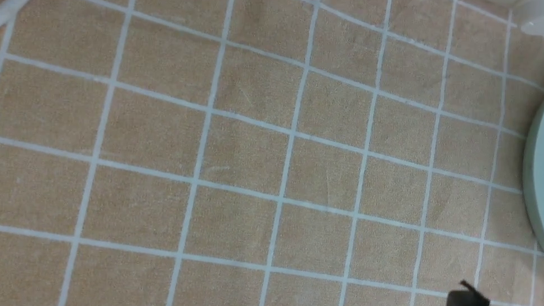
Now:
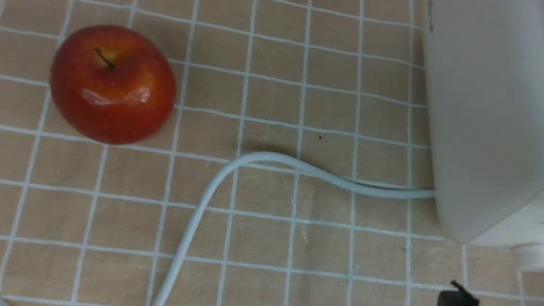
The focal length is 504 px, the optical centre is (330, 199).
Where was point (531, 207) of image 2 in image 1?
out of view
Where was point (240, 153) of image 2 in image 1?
out of view
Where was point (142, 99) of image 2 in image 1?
out of view
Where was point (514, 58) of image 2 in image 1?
out of view
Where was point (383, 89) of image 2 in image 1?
out of view
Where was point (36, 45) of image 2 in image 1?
out of view
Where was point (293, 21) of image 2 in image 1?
out of view
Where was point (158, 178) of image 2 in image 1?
out of view
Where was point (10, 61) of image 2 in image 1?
out of view
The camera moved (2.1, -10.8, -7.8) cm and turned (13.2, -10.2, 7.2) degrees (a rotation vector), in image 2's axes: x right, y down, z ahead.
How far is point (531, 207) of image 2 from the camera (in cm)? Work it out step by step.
Match in image 1: out of view, so can't triangulate
Depth by eye ≈ 30.1 cm
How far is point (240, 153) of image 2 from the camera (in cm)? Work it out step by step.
Match in image 1: out of view, so can't triangulate
Depth by eye ≈ 40.4 cm
